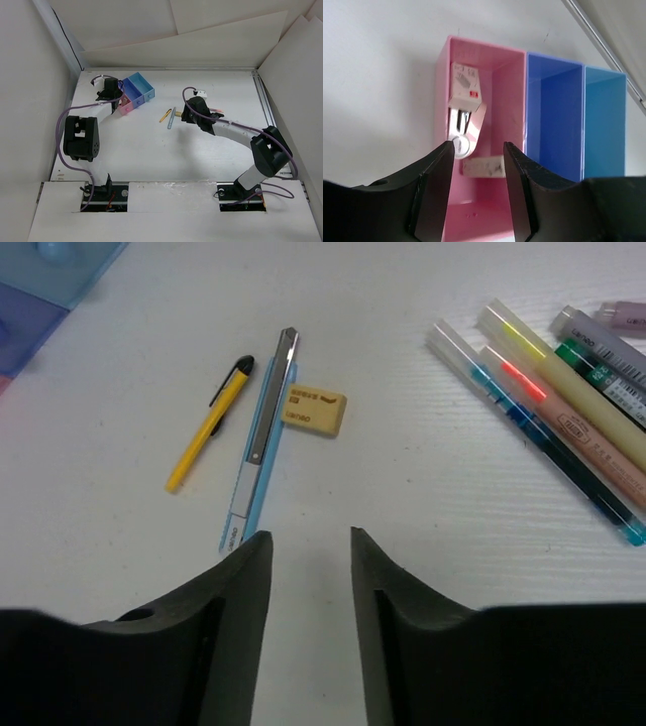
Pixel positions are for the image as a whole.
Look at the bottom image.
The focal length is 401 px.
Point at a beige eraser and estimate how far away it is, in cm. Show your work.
Location: (312, 409)
Edges: (283, 402), (343, 417)
Span in pixels = √((343 − 283)² + (417 − 402)²) = 62 px
Real span ≈ 3.4 cm
Depth = focal length × real span ÷ span in pixels = 401 × 3.4 ÷ 62 = 22.0 cm
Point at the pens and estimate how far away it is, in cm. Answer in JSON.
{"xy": [590, 438], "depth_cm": 17.9}
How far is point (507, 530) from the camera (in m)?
0.201
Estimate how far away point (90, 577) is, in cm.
28.8
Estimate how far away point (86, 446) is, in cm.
28.5
